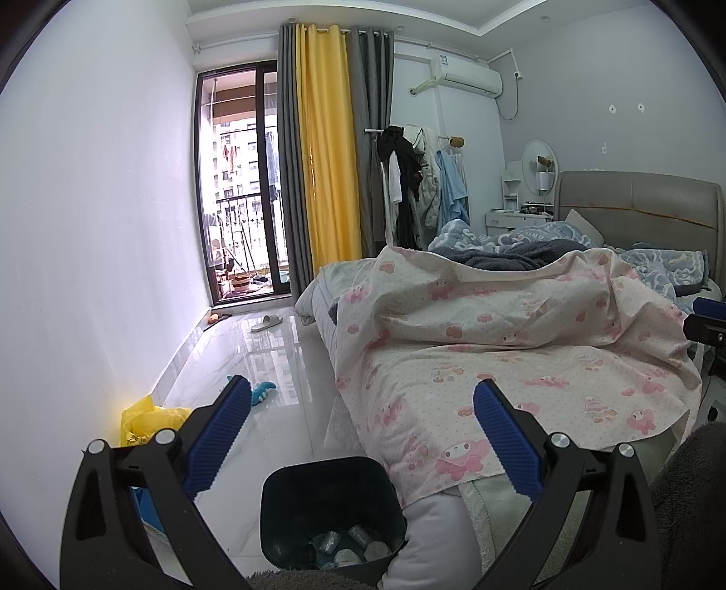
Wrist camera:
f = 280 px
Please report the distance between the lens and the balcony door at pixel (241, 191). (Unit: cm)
Approx. 282.4 cm
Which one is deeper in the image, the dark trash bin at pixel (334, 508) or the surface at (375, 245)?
The surface at (375, 245)
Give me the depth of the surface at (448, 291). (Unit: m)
Approx. 0.555 m
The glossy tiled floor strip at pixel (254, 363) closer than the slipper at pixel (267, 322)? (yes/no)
Yes
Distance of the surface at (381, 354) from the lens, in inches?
Approx. 20.8 in
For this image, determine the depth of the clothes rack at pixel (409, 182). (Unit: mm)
Approx. 1911 mm
